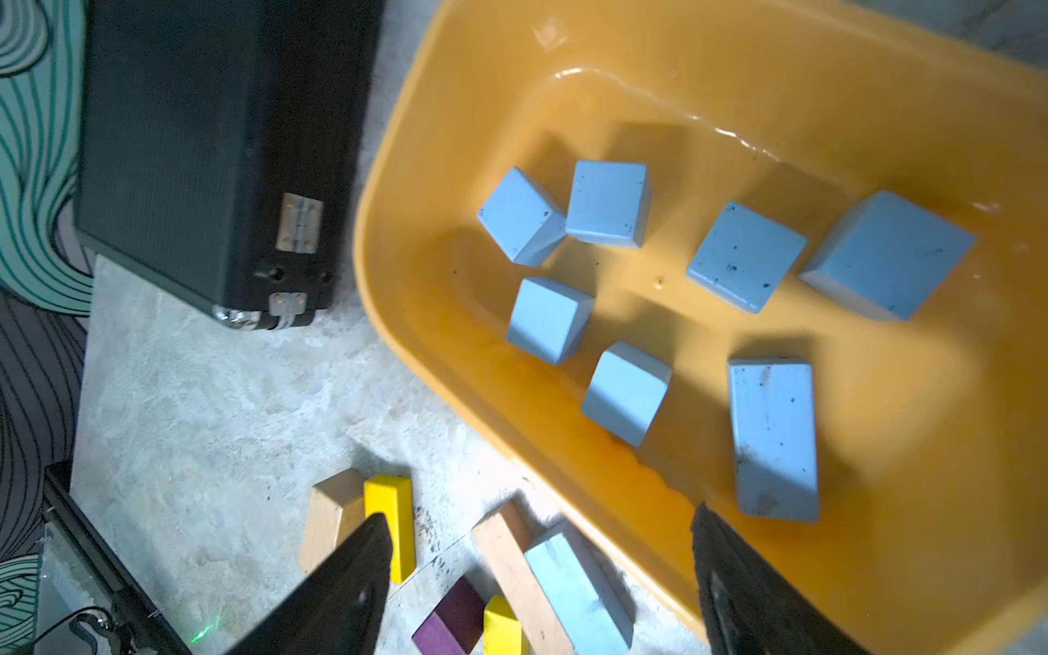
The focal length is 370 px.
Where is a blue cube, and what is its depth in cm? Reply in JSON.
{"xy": [609, 206], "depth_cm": 15.5}
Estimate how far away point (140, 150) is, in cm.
23.4
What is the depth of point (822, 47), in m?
0.109
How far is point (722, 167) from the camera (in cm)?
16.4
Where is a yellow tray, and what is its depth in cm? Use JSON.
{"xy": [780, 105], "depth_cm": 13.8}
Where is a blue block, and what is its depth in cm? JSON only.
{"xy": [748, 253], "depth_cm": 13.6}
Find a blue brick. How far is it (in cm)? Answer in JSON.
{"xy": [773, 399], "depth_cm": 14.8}
